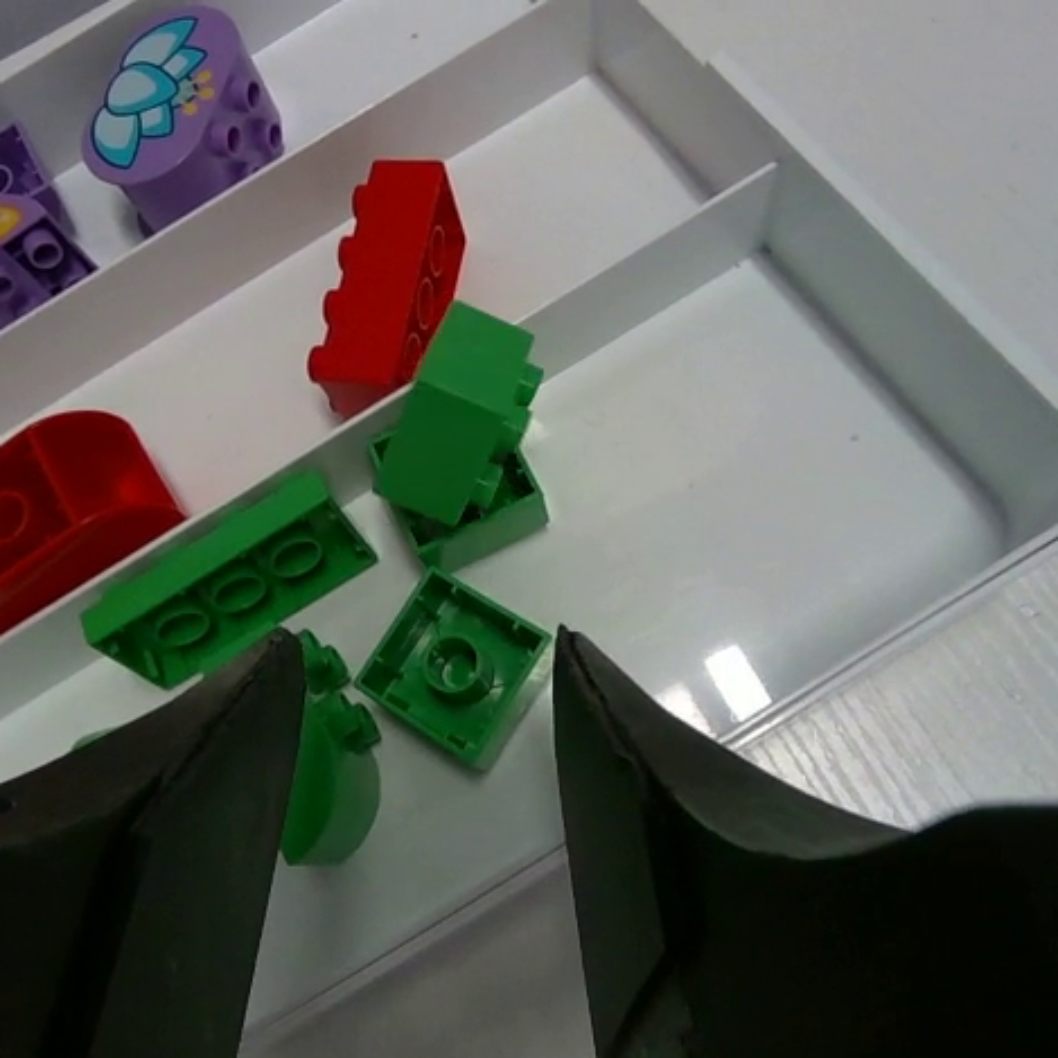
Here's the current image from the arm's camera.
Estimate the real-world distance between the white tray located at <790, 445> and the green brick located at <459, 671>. 98 mm
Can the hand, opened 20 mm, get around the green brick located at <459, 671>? No
